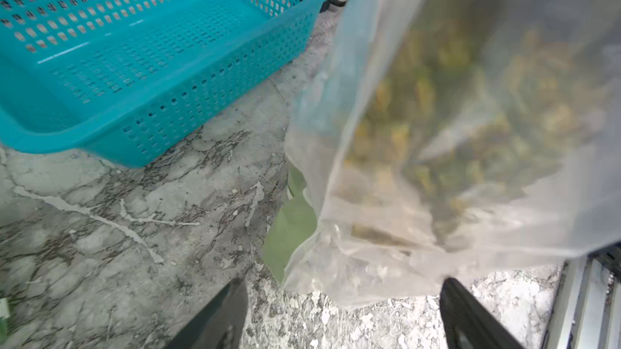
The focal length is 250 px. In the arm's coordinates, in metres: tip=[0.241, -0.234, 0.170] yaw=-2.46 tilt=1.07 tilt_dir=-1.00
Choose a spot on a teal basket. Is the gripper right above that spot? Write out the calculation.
Teal basket: pixel (137, 24)
Spot straight below the gripper: (304, 309)
Error right in the image ≈ -0.265 m
Error up in the image ≈ 0.323 m
Image right, in the arm's axes = (cos(yaw), sin(yaw)) = (cos(-2.46), sin(-2.46)) = (-0.777, -0.630)
Image up, in the arm's axes = (-sin(yaw), cos(yaw)) = (0.630, -0.777)
Move = error right × image right + error up × image up = -0.265 × (-0.777, -0.630) + 0.323 × (0.630, -0.777) = (0.409, -0.084) m
Target = tip + move = (0.241, -0.234) + (0.409, -0.084) = (0.650, -0.318) m
Length of the move = √(0.409² + (-0.084)²) = 0.418 m
Lined up (within 0.02 m)? 0.418 ≥ 0.02, so no
